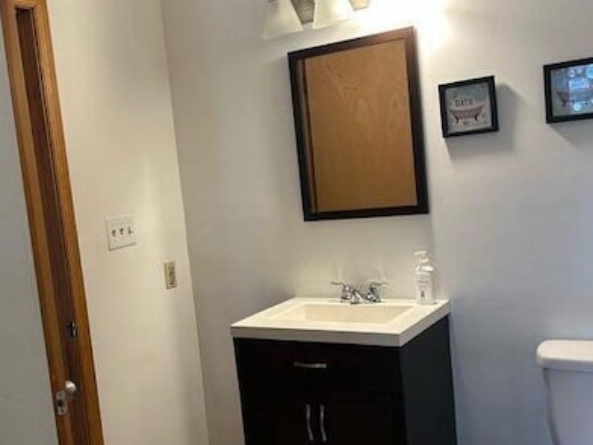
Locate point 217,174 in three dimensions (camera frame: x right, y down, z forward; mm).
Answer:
(-331, -196, 2924)

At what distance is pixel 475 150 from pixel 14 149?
1576mm

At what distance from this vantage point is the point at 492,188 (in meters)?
2.41

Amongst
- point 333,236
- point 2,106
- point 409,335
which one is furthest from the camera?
point 333,236

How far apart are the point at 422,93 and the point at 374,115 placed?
0.18 meters

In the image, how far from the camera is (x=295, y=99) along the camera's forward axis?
8.80ft

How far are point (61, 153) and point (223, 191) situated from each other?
74cm

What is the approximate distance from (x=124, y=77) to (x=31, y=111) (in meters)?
0.50

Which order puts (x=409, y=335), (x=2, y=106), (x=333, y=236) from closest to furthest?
(x=2, y=106) < (x=409, y=335) < (x=333, y=236)

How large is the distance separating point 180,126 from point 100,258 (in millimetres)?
712

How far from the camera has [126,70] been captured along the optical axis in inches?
109

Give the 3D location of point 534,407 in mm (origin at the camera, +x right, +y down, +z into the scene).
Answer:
(793, 622, 2413)

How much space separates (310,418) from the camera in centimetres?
231

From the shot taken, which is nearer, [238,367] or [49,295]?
[49,295]

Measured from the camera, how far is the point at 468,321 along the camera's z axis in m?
2.49

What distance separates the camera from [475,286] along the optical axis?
8.09 feet

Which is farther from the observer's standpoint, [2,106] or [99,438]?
[99,438]

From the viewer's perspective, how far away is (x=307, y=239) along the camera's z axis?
2.77 meters

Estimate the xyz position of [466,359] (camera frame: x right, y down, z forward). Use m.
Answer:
(0.59, 0.48, 2.51)

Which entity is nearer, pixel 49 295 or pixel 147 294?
pixel 49 295

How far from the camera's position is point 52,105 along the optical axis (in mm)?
2380

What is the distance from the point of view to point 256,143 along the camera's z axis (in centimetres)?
282

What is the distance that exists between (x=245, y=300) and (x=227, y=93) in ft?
2.78
